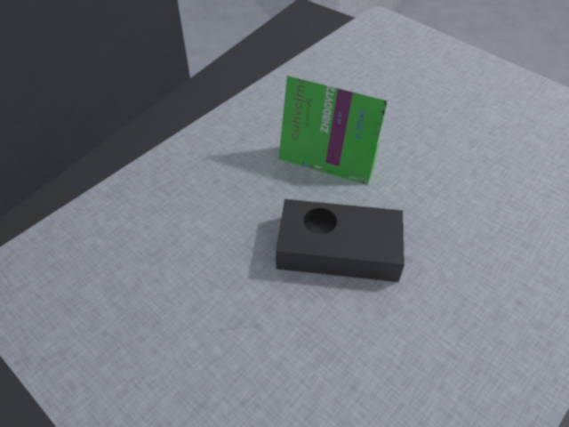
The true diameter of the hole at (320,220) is 3 centimetres.
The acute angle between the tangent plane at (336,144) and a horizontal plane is 76 degrees.
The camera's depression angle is 51 degrees.
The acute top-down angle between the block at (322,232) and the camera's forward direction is 83 degrees.
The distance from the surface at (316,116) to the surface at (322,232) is 11 centimetres.
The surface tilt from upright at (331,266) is 0 degrees.
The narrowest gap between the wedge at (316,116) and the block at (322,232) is 5 centimetres.
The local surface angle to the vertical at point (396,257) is 90 degrees.
